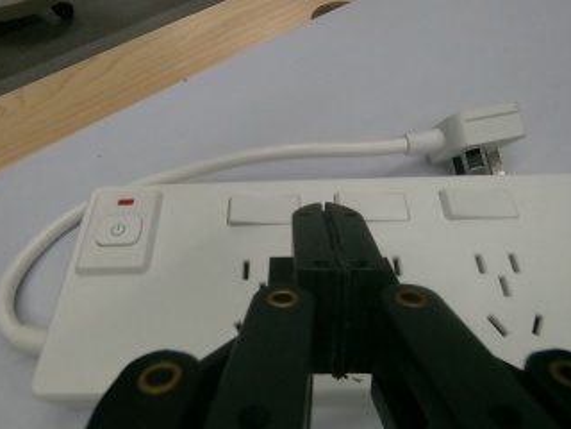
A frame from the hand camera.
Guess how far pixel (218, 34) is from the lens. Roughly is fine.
~31 centimetres
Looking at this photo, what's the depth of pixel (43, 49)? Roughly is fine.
~135 centimetres
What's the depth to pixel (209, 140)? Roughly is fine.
~22 centimetres
